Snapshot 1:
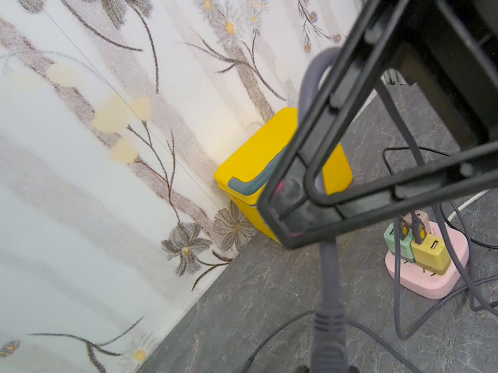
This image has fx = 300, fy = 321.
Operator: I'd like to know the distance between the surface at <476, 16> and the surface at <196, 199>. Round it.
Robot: 61 centimetres
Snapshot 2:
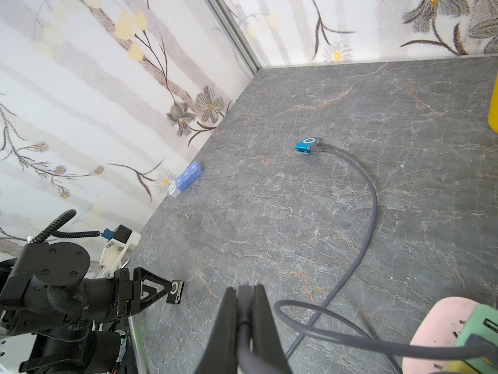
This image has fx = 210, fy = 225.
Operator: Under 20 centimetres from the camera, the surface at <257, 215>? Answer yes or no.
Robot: no
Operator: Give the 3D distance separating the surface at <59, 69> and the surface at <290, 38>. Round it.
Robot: 58 centimetres
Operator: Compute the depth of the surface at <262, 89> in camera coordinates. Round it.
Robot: 63 centimetres
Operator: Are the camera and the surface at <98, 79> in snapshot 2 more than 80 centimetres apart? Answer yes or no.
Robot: no
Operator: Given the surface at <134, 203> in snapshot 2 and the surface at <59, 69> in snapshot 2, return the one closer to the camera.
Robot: the surface at <59, 69> in snapshot 2
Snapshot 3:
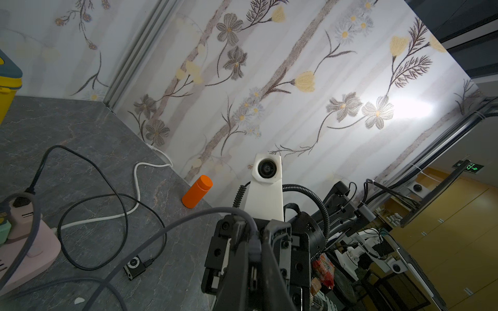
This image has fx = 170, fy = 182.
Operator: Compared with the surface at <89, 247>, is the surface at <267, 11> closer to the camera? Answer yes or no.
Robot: no
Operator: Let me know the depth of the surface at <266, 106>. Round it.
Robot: 69 centimetres
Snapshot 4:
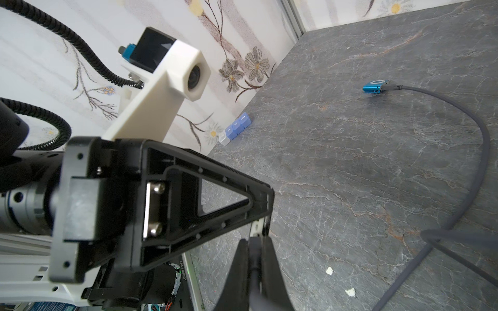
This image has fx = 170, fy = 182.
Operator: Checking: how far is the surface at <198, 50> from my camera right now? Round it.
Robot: 12 centimetres
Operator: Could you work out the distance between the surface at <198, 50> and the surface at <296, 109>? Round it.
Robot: 36 centimetres
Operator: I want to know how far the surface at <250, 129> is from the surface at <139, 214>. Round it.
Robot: 44 centimetres
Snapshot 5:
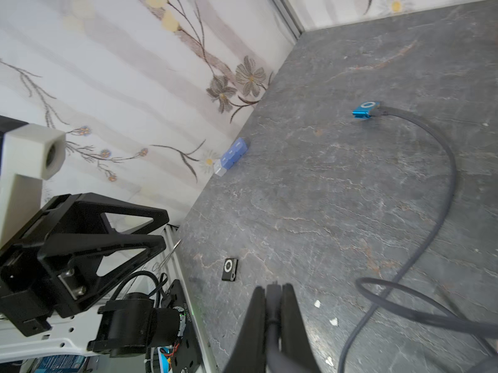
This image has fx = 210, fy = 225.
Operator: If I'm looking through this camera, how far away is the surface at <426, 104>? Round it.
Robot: 29 centimetres
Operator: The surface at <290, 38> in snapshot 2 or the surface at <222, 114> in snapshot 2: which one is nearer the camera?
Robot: the surface at <290, 38> in snapshot 2
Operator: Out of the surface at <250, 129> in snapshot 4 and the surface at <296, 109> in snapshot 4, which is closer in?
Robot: the surface at <296, 109> in snapshot 4
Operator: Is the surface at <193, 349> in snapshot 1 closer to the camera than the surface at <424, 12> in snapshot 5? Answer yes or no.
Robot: no
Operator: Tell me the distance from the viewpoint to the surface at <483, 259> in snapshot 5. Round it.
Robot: 19 centimetres
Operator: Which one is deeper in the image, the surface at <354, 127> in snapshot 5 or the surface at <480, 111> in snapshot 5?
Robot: the surface at <354, 127> in snapshot 5
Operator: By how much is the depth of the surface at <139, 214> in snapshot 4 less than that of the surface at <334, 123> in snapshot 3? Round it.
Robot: 58 centimetres
